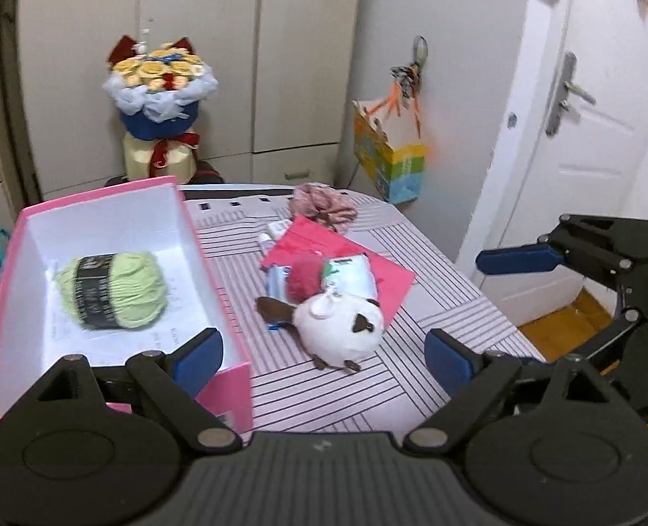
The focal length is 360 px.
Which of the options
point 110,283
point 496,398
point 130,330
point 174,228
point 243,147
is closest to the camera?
point 496,398

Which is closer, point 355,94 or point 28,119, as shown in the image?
point 28,119

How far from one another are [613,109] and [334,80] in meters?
0.96

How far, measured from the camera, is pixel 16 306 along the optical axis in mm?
256

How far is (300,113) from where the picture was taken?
1.16 m

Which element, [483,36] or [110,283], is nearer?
[110,283]

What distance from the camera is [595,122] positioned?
78.4 centimetres

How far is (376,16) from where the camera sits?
982 mm

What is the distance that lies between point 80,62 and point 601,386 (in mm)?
1113

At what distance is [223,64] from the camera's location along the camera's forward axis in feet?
3.03

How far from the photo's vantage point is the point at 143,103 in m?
0.64

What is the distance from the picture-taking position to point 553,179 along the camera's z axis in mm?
856

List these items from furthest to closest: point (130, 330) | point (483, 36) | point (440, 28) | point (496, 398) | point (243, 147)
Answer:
point (243, 147) → point (440, 28) → point (483, 36) → point (130, 330) → point (496, 398)

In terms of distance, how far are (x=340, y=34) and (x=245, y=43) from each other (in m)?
0.34

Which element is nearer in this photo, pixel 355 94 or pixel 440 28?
pixel 440 28

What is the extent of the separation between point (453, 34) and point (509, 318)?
3.404ft

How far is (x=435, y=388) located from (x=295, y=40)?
1.06 metres

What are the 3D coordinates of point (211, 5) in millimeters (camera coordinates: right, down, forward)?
(-315, -722, 790)

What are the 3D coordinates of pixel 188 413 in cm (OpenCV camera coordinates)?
(-2.9, 3.2, 6.9)

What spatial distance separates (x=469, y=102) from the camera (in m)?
0.75

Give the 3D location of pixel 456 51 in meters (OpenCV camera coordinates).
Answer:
(0.331, -0.521, 0.742)

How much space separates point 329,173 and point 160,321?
111.3 cm

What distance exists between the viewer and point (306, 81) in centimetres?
109.3
